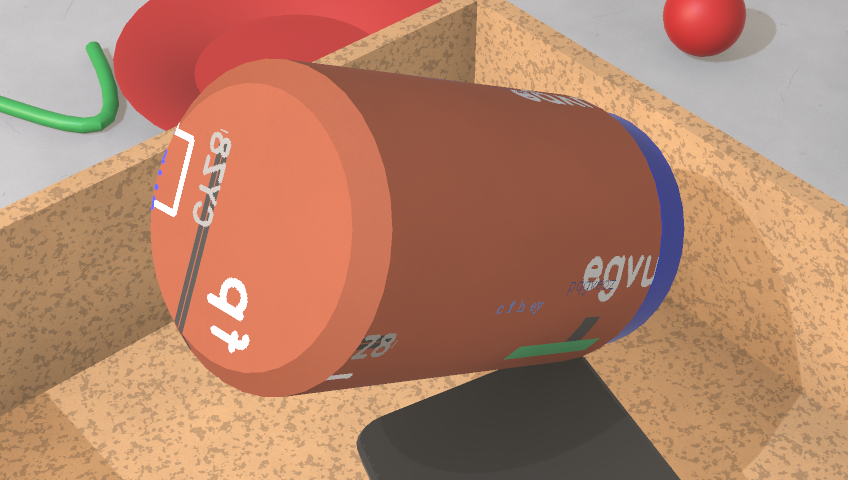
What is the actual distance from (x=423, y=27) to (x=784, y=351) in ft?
0.544

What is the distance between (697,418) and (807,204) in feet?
0.263

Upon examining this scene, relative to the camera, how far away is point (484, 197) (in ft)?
1.092

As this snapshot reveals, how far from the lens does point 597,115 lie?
0.397 meters

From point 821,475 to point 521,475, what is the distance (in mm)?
120

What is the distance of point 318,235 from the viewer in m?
0.312

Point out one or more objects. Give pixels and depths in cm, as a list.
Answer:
- jar (404, 227): 31.0 cm

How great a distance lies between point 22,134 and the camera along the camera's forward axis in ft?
1.908

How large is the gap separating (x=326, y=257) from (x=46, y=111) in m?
0.307

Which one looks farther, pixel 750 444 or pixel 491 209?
pixel 750 444

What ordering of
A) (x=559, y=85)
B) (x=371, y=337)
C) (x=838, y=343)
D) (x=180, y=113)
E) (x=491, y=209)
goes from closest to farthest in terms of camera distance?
(x=371, y=337)
(x=491, y=209)
(x=838, y=343)
(x=559, y=85)
(x=180, y=113)

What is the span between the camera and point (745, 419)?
0.467 m

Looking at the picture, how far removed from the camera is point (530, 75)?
51.4 centimetres

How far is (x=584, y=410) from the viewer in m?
0.399

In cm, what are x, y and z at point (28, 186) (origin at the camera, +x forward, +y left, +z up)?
(55.7, 15.3, 2.1)

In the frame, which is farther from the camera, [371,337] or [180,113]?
[180,113]

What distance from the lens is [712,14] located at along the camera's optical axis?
1.966ft

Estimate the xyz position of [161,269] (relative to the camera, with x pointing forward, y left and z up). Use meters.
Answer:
(0.345, 0.063, -0.007)
